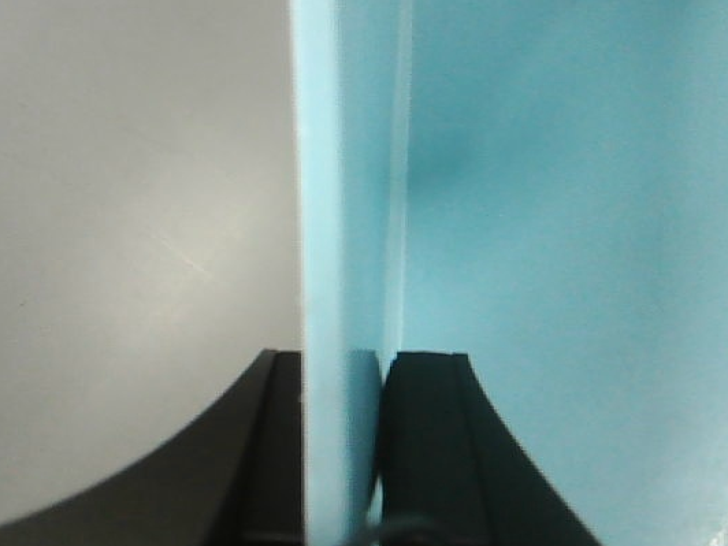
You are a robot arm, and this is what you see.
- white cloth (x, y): white cloth not found
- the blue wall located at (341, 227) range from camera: 0.138 m
